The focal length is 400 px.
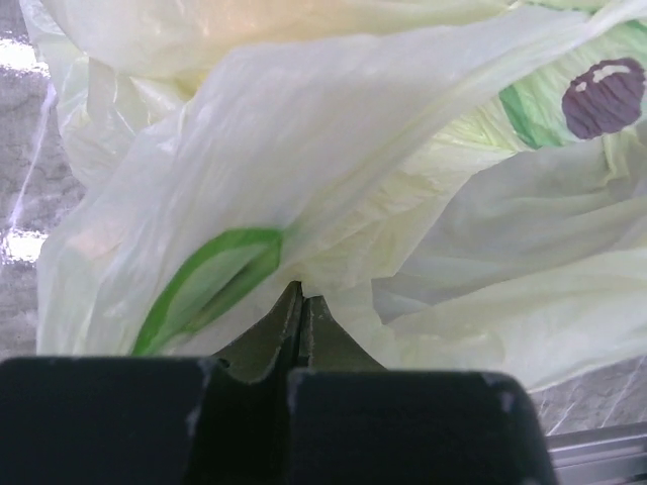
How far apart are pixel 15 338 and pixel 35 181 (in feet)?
0.235

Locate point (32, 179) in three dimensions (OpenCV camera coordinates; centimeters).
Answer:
(-12.0, -2.7, 16.2)

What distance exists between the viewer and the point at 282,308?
0.376ft

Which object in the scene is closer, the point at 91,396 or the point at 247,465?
the point at 91,396

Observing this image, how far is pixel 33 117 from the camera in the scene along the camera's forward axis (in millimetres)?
157

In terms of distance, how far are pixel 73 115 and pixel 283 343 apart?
0.131 meters

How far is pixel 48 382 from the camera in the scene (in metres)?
0.033

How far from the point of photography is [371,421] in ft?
0.101

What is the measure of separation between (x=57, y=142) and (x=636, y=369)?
1.324 ft

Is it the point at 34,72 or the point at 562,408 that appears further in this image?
the point at 562,408

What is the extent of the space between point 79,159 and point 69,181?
12mm

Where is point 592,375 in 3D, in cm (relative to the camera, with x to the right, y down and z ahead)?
(20.0, 9.6, 28.8)

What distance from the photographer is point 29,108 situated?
156mm

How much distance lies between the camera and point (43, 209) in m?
0.166

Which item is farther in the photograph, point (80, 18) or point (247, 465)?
point (80, 18)

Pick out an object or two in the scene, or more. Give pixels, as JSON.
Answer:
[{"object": "bag", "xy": [334, 202]}]

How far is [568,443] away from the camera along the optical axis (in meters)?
0.299

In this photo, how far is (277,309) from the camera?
0.114m
